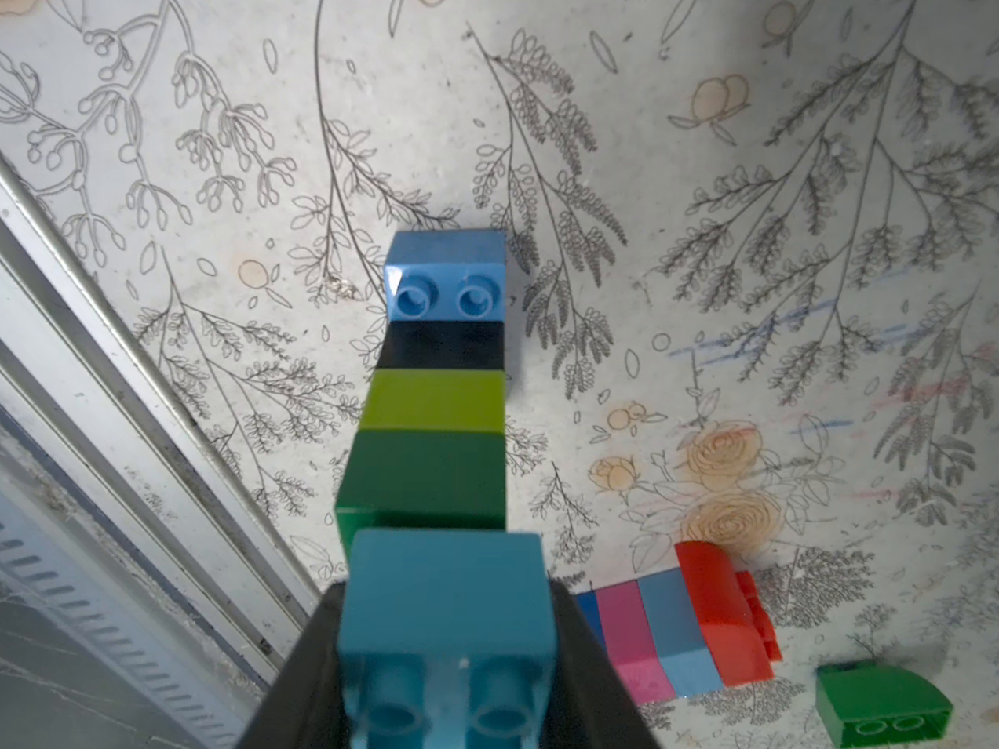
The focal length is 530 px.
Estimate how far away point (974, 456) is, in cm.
19.2
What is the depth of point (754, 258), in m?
0.154
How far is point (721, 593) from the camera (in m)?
0.202
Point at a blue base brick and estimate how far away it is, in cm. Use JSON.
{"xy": [446, 283], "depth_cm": 13.4}
